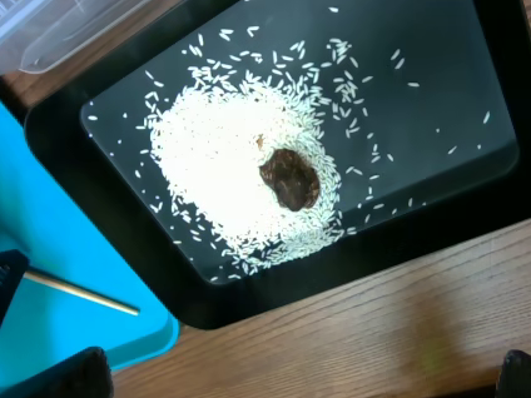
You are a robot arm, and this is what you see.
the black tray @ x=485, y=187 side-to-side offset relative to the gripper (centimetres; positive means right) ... +11.7
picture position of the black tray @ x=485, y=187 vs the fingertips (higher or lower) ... higher
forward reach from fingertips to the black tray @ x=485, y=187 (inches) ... 6.9
